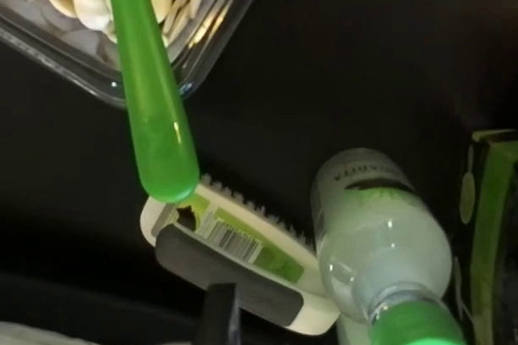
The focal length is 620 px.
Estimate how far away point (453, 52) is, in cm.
29.4
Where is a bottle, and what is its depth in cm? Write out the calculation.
Pixel: (380, 238)
Edges: (328, 293), (450, 268)
Size in the image = sqrt((450 - 328)**2 + (293 - 268)**2) = 125 px
True size ~ 4.3 cm
Distance from the camera = focal length * true size / size in the image = 620 * 4.3 / 125 = 21.3 cm
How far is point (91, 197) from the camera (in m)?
0.317
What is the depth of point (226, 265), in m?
0.265
